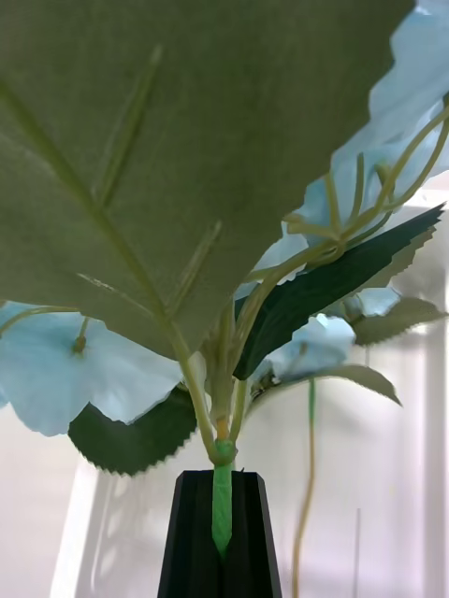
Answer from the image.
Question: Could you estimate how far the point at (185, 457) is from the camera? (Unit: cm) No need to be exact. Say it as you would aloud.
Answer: thirty-three centimetres

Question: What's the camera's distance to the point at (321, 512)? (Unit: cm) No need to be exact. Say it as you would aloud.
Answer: thirty-one centimetres

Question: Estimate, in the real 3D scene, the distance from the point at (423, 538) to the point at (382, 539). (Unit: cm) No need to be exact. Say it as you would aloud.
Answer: three centimetres

